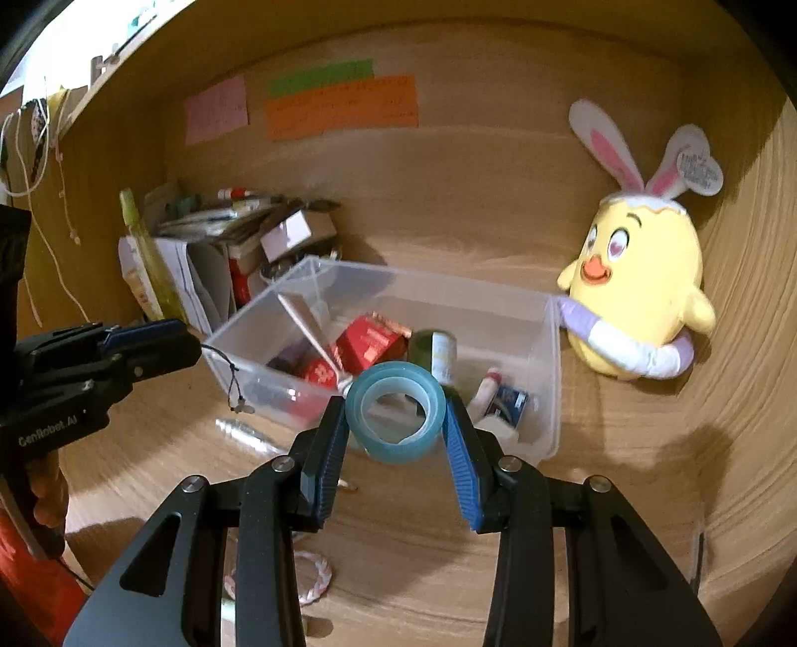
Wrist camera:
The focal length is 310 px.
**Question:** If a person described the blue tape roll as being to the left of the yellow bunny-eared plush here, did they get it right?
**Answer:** Yes

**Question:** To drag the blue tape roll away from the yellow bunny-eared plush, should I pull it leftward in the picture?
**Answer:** Yes

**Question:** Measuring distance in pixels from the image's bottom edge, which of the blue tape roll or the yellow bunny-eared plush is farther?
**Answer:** The yellow bunny-eared plush

